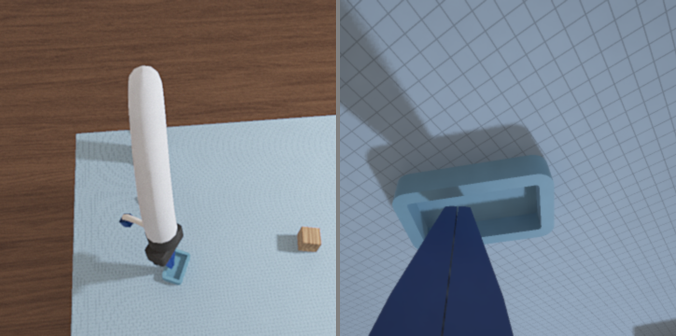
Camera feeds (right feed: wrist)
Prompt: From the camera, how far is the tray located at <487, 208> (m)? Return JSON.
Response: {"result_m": 0.186}

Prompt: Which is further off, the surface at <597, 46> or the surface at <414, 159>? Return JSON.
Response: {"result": "surface at <414, 159>"}

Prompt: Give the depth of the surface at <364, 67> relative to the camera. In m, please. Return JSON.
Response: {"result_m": 0.122}

